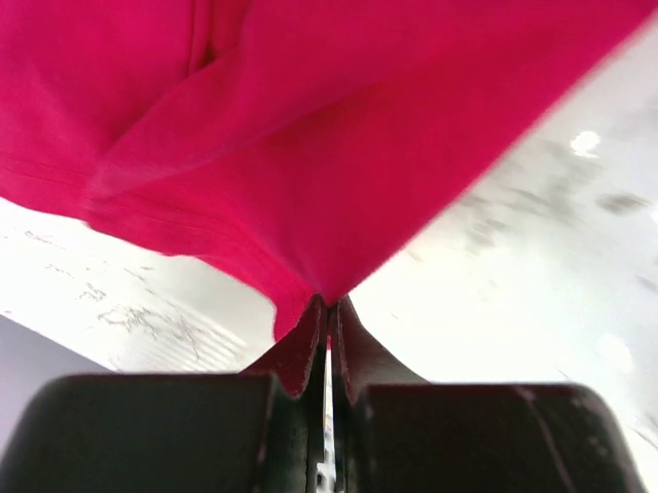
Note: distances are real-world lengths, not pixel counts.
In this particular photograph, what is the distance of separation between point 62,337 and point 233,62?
0.958 feet

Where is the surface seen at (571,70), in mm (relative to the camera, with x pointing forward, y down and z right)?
(108, -48, 64)

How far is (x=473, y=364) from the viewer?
0.674 feet

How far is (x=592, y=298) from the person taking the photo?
0.158 m

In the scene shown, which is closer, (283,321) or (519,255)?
(519,255)

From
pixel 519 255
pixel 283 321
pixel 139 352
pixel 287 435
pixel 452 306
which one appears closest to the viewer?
pixel 287 435

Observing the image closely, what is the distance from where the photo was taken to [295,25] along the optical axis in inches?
4.53

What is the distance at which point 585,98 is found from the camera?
0.366 feet

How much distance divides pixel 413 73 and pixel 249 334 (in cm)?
17.5

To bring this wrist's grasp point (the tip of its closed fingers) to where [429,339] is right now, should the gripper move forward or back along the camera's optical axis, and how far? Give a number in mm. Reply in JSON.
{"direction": "forward", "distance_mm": 51}

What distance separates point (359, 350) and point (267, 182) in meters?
0.085

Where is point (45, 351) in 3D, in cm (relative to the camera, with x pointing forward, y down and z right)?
(34.4, 9.0, -25.0)

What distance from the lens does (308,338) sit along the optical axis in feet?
0.318

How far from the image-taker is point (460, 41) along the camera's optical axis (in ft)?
0.367

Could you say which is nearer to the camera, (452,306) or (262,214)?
(262,214)

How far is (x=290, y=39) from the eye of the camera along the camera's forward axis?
11.7 cm

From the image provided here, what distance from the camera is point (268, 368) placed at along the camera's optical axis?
79mm

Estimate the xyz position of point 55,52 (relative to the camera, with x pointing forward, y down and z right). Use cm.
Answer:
(14.3, -7.0, -10.0)

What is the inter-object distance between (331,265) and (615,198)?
9.8 cm

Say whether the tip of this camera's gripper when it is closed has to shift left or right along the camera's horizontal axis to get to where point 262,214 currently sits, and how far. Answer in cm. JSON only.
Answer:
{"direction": "left", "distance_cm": 2.6}

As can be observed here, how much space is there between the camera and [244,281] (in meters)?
0.201

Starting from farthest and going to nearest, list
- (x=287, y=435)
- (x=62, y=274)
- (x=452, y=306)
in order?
(x=62, y=274) > (x=452, y=306) > (x=287, y=435)

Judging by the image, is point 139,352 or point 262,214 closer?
point 262,214

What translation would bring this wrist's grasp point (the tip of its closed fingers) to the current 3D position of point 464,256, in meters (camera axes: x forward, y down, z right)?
(0.011, -0.015, 0.053)

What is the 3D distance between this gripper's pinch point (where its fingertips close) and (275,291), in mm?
51

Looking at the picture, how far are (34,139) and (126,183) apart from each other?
4.6 cm
